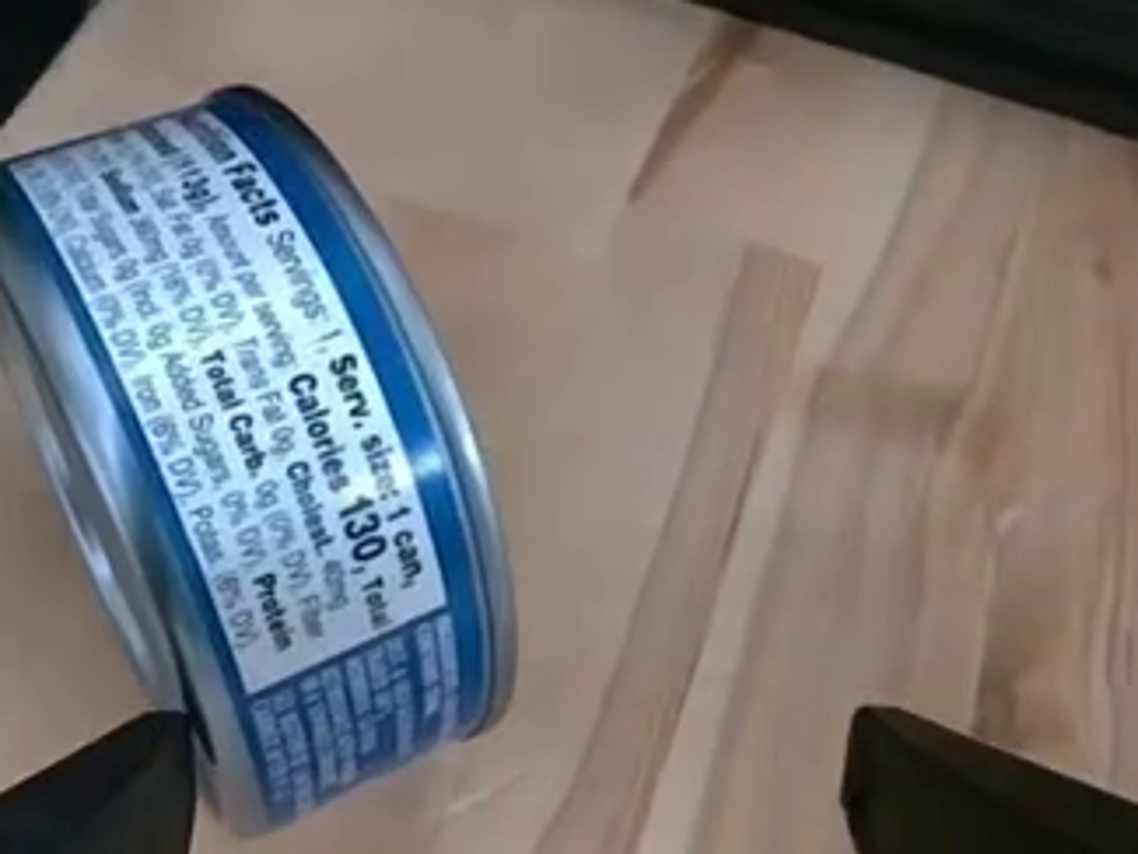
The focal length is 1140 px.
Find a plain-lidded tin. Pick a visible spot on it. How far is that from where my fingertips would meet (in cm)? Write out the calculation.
Where the fingertips would meet: pixel (539, 757), depth ≈ 10.9 cm
Plain-lidded tin: pixel (246, 421), depth ≈ 11.1 cm
Ahead = object depth - fingertip depth = 11.1 - 10.9 = 0.2 cm
Right of the fingertips ≈ -2.8 cm
Down from the fingertips ≈ -3.2 cm
Distance = √(ahead² + right² + down²) = √(0.2² + (-2.8)² + (-3.2)²) = 4.3 cm
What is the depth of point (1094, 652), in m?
0.19
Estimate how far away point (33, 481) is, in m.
0.19
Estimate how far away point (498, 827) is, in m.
0.16
